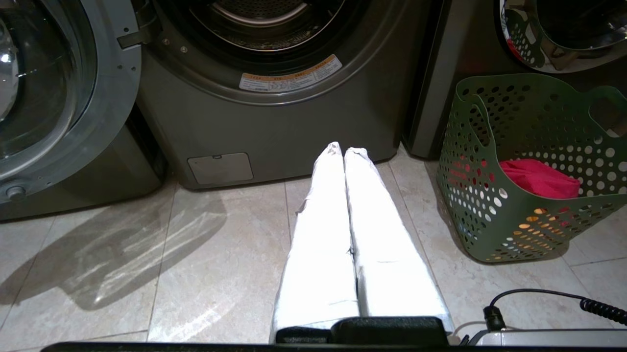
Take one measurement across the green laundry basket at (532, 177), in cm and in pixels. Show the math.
Actual size: about 44.8 cm
Edge pixels: (532, 73), (532, 258)
Apparent size = 258 - 73 = 185 px
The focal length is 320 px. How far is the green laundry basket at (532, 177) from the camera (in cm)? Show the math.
Depth = focal length * actual size / apparent size = 320 * 44.8 / 185 = 77.5 cm
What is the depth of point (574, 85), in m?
0.837
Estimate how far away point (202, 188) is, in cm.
93.2
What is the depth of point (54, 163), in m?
0.573
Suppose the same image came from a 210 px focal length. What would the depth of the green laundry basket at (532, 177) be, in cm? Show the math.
Depth = focal length * actual size / apparent size = 210 * 44.8 / 185 = 50.9 cm
